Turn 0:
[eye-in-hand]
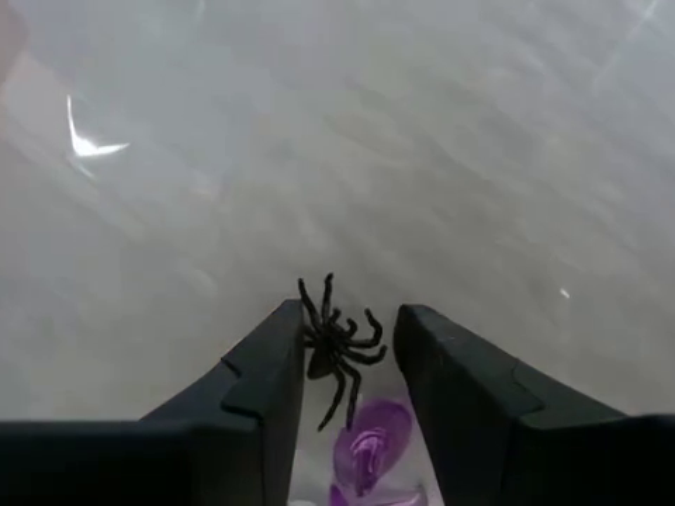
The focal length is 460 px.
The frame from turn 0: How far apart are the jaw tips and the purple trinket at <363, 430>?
About 0.02m.
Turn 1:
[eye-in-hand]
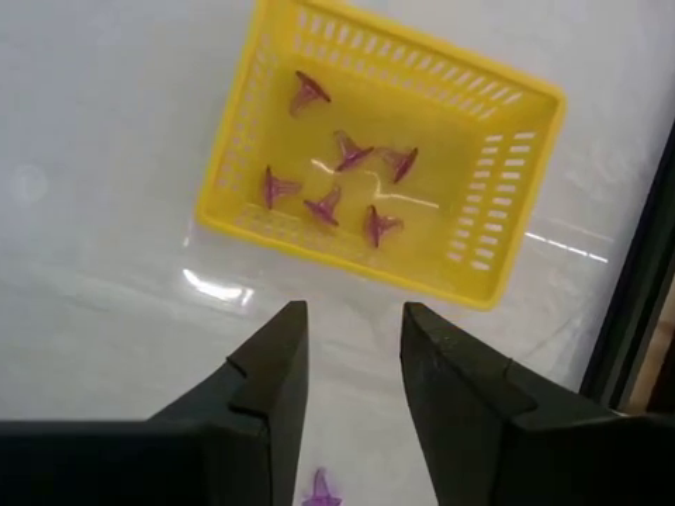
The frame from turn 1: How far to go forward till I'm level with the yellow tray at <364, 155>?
About 0.17m.
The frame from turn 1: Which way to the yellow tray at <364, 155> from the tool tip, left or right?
Right.
